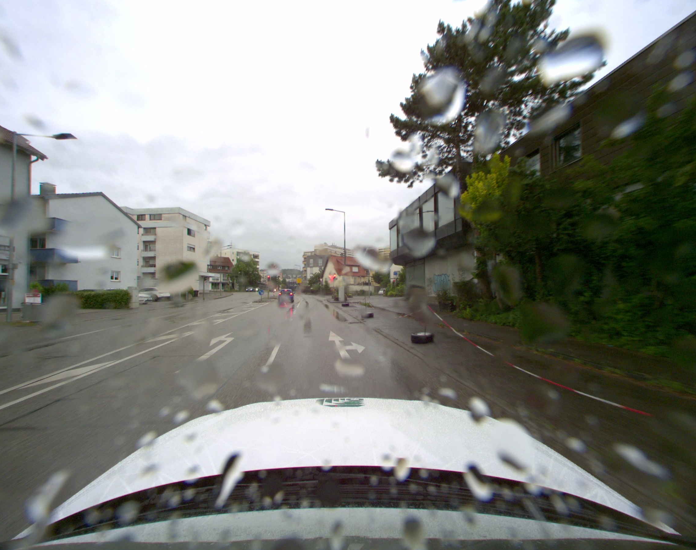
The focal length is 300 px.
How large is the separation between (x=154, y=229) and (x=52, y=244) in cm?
2688

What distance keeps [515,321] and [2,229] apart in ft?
83.8

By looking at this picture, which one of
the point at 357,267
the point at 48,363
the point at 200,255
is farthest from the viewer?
the point at 357,267

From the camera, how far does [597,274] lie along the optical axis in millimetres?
8057

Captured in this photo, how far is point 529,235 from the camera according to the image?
7993 mm

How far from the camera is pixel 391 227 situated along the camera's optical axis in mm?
27358

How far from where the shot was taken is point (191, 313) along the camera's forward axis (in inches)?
652

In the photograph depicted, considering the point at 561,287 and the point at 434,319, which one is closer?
the point at 561,287

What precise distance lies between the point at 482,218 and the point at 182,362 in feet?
29.2

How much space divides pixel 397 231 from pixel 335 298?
11789mm

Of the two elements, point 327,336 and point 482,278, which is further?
point 482,278

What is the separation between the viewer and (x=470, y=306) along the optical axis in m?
13.0

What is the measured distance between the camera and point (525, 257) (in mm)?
12085

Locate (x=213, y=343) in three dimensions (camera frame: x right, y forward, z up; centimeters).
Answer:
(-368, 784, -185)

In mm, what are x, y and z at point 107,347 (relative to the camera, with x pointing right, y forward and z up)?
(-6155, 7251, -1844)

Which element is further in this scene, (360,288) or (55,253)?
(360,288)

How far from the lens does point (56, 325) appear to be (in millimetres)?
11600

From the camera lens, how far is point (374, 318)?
44.6 feet

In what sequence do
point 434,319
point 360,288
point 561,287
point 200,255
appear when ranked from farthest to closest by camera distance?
point 360,288
point 200,255
point 434,319
point 561,287

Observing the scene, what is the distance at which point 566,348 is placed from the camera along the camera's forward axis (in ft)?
19.7

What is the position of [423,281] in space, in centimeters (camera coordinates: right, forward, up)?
(638, 2545, -59)

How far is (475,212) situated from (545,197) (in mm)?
2215

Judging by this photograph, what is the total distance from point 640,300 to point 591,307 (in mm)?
1613
